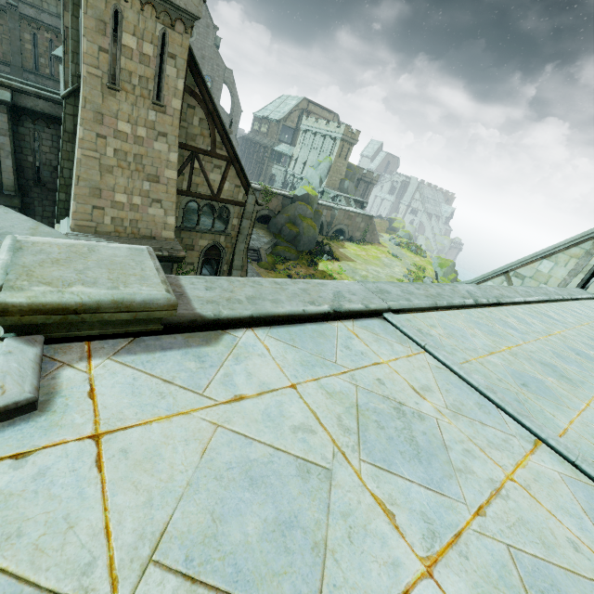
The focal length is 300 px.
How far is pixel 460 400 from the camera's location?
2785 millimetres

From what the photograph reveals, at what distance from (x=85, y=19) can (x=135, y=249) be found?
1346 centimetres

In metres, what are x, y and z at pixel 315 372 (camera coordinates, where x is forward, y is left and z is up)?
(2.46, -0.15, -0.63)

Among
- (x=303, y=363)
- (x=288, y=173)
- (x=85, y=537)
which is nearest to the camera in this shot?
(x=85, y=537)

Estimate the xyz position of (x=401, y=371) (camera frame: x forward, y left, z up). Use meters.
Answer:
(2.90, -1.02, -0.73)

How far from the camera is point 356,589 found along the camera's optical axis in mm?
1271

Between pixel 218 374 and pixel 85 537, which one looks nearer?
pixel 85 537

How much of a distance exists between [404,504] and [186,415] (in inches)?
53.1

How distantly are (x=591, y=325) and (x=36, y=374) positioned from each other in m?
10.8

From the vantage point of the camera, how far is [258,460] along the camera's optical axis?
1.64 m

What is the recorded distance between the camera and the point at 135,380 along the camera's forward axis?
184 centimetres

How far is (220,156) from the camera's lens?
55.6ft

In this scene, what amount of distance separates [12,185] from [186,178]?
794cm

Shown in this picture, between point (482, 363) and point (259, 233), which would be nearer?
point (482, 363)

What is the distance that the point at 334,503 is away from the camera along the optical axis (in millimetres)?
1564

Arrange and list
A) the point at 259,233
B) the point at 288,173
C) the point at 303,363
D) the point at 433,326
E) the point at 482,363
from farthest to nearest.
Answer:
1. the point at 288,173
2. the point at 259,233
3. the point at 433,326
4. the point at 482,363
5. the point at 303,363

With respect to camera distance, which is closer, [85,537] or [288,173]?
[85,537]

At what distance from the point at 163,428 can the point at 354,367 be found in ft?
5.43

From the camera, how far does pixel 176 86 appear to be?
41.3ft

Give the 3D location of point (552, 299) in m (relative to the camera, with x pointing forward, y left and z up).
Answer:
(8.68, -7.47, -0.07)

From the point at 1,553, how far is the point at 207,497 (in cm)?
71

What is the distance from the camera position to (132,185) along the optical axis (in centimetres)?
1339

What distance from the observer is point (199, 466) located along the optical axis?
4.96ft
